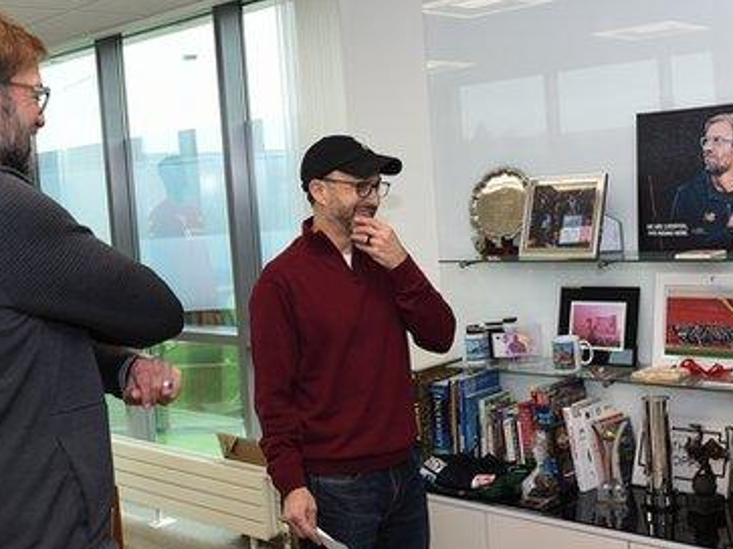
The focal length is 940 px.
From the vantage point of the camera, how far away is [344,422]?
100 inches

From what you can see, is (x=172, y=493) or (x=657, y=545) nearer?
(x=657, y=545)

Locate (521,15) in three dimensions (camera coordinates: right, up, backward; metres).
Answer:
(0.54, 0.90, -3.25)

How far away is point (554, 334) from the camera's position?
3.31 m

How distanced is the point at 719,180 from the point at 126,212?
155 inches

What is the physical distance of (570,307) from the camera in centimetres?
322

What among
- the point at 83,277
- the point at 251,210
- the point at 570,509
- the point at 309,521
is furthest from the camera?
the point at 251,210

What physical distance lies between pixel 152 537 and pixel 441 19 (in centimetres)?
313

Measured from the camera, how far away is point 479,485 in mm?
3117

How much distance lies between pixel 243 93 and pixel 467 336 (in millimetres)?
2101

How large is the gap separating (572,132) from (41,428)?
7.23 ft

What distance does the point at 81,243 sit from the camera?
4.73 feet

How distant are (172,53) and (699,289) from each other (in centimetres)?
343

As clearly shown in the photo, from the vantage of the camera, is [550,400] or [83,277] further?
[550,400]

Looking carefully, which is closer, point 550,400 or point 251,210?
point 550,400

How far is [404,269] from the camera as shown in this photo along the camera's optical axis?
8.64 feet

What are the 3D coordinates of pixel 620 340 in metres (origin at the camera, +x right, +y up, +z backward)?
(0.84, -0.22, -3.06)

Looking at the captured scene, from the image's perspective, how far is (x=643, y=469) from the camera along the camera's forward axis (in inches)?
117

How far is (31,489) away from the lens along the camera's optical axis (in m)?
1.43

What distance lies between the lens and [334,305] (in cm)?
258

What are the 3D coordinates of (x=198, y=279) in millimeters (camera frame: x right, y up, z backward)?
(-946, -31, -5388)

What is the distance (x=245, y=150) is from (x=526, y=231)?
2.10 metres

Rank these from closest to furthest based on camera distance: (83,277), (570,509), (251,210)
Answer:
(83,277), (570,509), (251,210)
